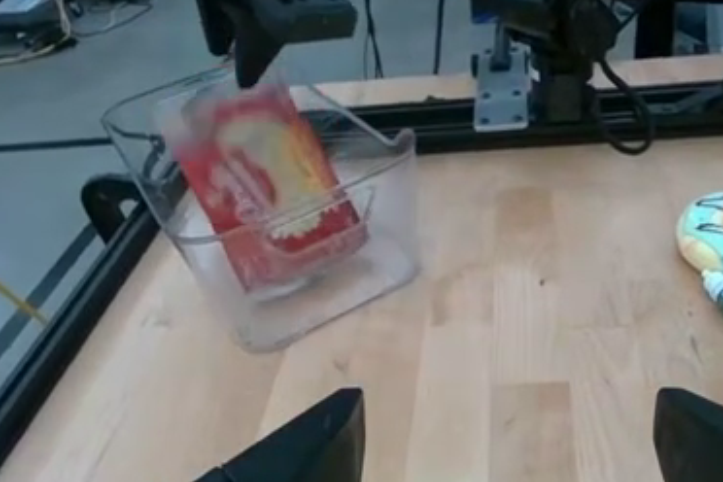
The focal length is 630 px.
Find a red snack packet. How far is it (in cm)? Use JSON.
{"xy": [257, 168], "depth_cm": 43.8}
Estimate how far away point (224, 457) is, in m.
0.369
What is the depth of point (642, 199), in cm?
51.2
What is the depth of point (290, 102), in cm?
45.0
